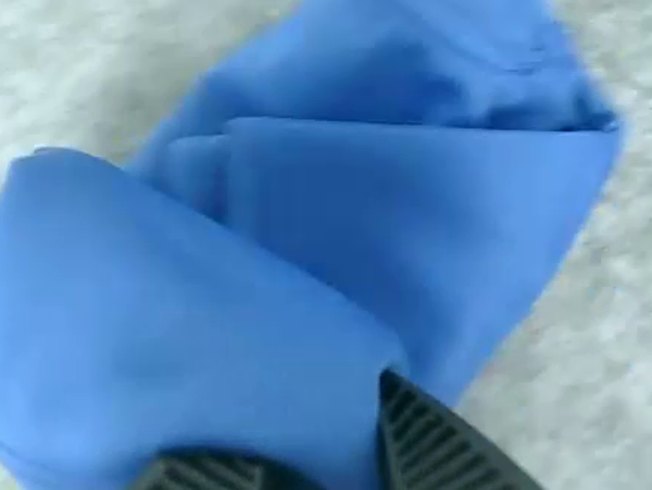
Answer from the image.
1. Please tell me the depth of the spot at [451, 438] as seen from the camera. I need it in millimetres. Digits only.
105
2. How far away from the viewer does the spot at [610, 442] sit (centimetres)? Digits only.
19.1
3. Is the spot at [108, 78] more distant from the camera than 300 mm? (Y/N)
N.
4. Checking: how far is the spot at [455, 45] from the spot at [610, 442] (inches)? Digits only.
4.8
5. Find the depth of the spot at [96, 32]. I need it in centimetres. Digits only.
22.0
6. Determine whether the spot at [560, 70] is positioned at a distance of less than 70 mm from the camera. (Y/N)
N.
